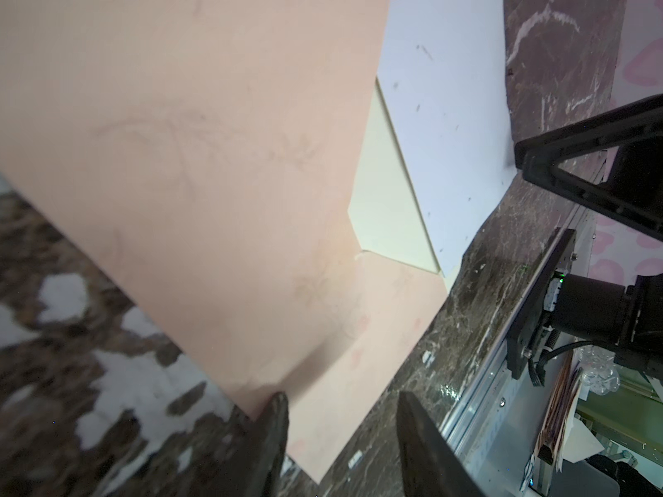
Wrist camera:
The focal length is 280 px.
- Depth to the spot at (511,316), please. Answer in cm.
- 26.4 centimeters
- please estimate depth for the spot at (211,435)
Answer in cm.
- 8.3 centimeters
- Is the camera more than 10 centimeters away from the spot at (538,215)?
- yep
